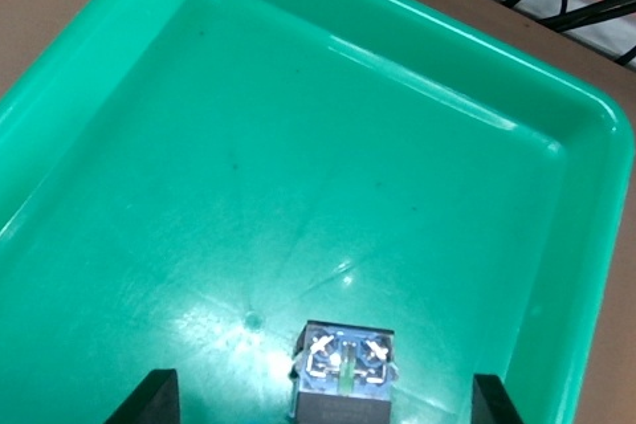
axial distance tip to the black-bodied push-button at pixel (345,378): 1.7 centimeters.
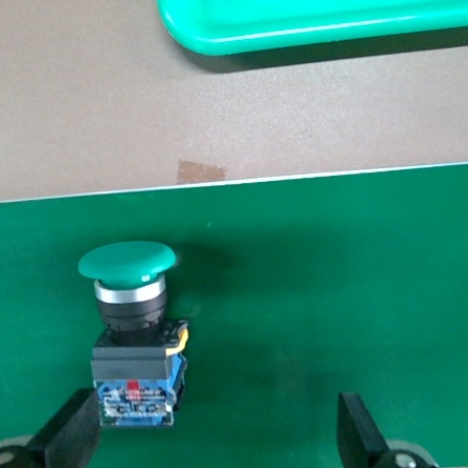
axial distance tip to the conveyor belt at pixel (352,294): 2.6 centimeters.
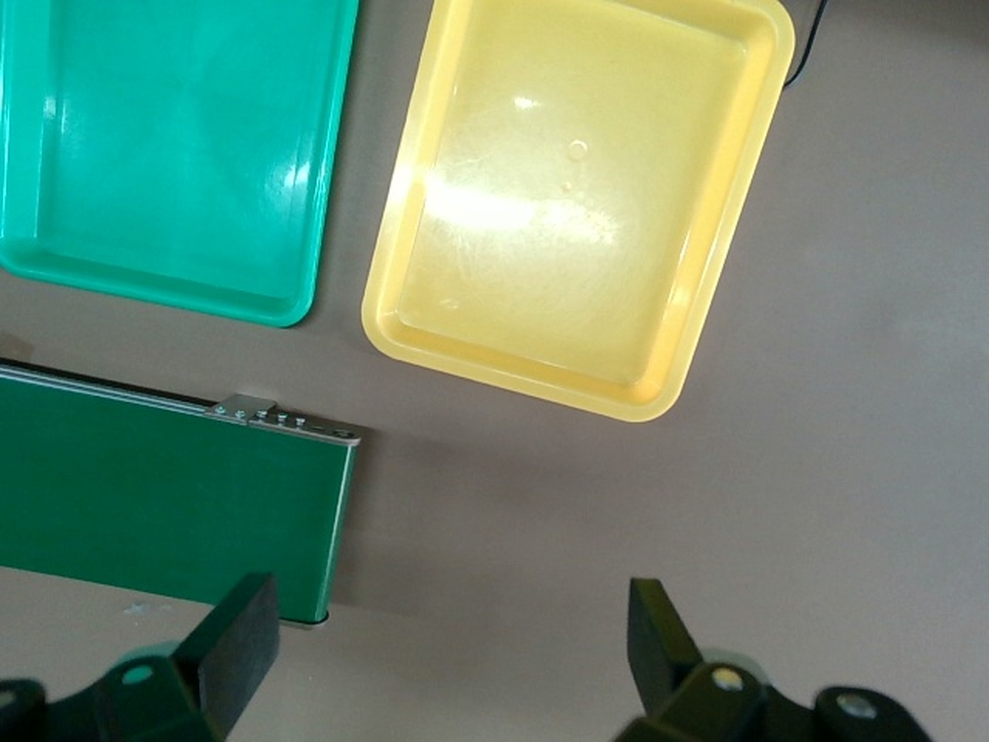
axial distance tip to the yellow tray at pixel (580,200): 33.8 centimeters.
